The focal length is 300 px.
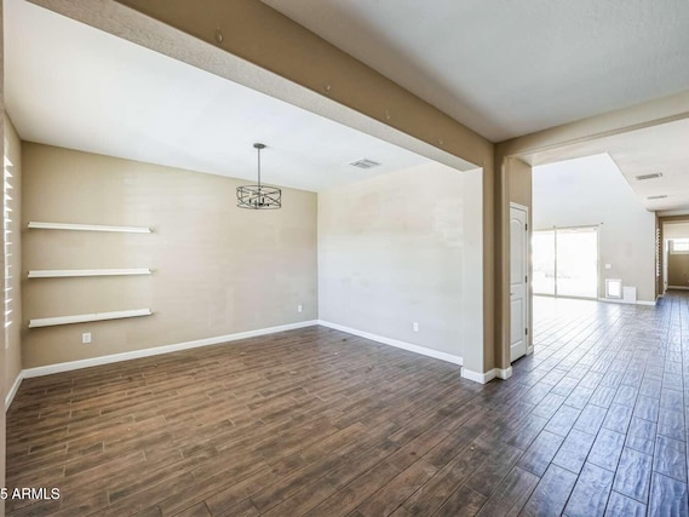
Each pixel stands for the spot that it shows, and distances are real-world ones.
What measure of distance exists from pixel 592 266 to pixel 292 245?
9.82 meters

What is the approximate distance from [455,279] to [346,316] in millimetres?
2514

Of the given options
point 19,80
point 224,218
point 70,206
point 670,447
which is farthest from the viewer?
point 224,218

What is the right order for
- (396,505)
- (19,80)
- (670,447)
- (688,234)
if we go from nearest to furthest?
(396,505) < (670,447) < (19,80) < (688,234)

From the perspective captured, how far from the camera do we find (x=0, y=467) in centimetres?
108

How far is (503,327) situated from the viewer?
11.7 feet

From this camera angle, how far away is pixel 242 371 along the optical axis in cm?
404

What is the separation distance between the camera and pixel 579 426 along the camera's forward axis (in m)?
2.51

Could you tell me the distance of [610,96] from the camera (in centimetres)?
246

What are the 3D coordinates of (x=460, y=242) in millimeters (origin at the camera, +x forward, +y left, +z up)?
(4124, -1639, 218)

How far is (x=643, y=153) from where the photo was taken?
391cm

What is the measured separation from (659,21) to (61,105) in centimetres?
474

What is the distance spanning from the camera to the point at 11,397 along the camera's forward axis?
333cm

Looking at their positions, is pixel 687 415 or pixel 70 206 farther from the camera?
pixel 70 206

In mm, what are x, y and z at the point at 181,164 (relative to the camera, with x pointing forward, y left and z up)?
(4769, 2491, 1448)

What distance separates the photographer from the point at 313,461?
7.27 ft

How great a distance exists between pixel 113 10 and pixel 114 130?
2.81m

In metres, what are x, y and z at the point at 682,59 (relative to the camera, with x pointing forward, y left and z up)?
(1.98, -2.38, 1.39)

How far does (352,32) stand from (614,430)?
3.70 m

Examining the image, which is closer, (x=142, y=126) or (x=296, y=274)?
(x=142, y=126)

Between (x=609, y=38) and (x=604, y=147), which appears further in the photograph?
(x=604, y=147)

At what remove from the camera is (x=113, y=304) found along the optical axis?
177 inches

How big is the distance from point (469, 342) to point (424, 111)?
8.56 feet
